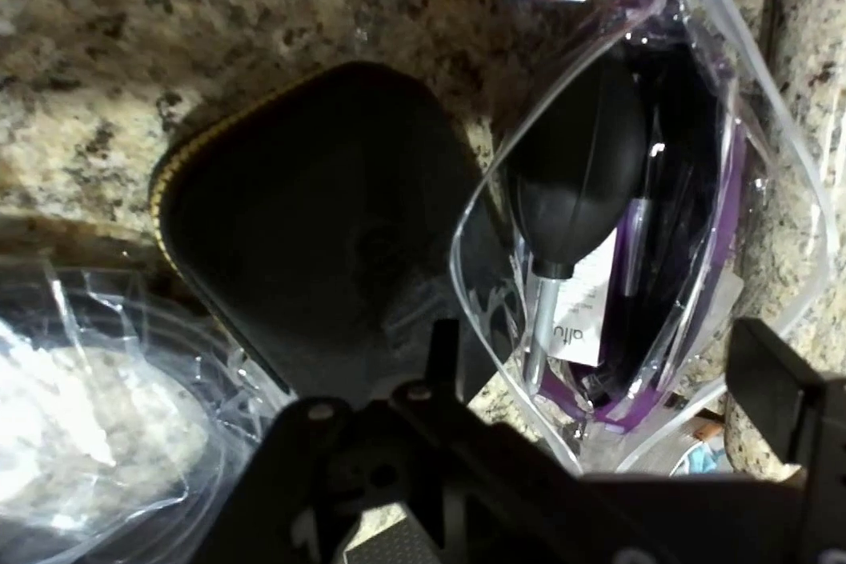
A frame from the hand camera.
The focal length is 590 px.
Prompt: How wide do my fingers need to spread to hold the black bulb @ 582,169?
Response: 2.7 in

Prompt: Depth-wise, which is further back, the black bulb @ 582,169 or the black zipped case @ 321,216?
Response: the black bulb

